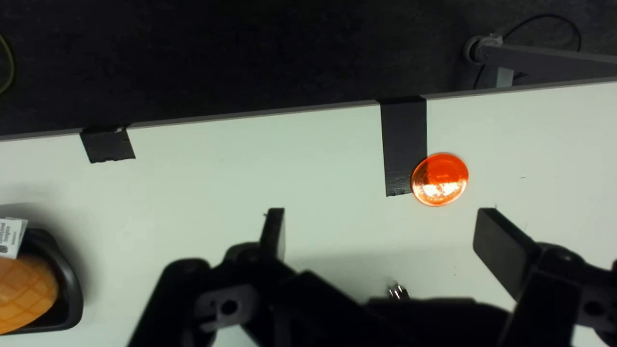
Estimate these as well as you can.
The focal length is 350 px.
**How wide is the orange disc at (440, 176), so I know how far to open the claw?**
around 6.7 cm

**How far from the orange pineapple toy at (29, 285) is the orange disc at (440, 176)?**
around 47.2 cm

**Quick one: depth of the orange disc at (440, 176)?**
around 41.7 cm

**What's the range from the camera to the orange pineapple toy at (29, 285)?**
around 38.1 cm

